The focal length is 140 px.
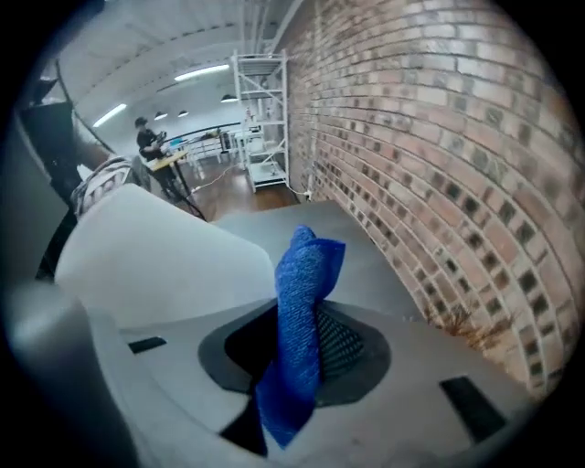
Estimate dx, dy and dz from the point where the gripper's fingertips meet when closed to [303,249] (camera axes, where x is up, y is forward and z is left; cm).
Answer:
(3.7, 0.4, -1.6)

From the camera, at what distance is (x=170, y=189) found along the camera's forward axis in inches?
83.98

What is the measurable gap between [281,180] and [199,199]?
4.889 ft

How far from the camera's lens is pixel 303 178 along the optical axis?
5.174ft

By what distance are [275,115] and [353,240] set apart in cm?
240.2

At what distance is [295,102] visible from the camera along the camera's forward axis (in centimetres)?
123.9

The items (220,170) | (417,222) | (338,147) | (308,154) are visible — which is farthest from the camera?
(220,170)

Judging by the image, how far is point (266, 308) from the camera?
0.275ft

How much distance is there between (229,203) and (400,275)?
220.7 cm

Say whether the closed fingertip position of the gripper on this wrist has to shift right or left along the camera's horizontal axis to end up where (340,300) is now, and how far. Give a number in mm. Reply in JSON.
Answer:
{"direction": "right", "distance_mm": 146}

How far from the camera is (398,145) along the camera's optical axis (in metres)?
0.399

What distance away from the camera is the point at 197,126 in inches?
125.29

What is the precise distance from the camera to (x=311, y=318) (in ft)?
0.290

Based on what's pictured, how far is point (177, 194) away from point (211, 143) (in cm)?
225.5

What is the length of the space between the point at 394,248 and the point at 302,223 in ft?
1.420

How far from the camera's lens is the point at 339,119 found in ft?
2.243

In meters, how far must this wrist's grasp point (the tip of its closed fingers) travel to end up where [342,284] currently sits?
0.354

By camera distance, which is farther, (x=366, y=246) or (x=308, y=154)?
(x=308, y=154)

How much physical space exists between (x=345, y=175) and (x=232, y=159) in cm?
373.8

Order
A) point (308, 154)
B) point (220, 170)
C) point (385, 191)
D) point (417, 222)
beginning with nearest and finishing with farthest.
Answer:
point (417, 222)
point (385, 191)
point (308, 154)
point (220, 170)

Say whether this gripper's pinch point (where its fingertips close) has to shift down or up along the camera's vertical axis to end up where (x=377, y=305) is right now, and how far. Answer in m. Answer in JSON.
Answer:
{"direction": "down", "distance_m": 0.172}

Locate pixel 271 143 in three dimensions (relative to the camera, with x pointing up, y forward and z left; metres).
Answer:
(1.562, 2.193, 0.390)

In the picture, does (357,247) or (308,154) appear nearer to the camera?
(357,247)

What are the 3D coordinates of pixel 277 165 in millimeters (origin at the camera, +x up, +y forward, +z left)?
(1206, 2408, 289)

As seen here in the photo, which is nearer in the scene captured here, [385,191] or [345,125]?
[385,191]

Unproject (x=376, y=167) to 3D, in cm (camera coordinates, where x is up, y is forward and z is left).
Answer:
(29.2, 54.8, -38.4)

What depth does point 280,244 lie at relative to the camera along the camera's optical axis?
0.502 metres
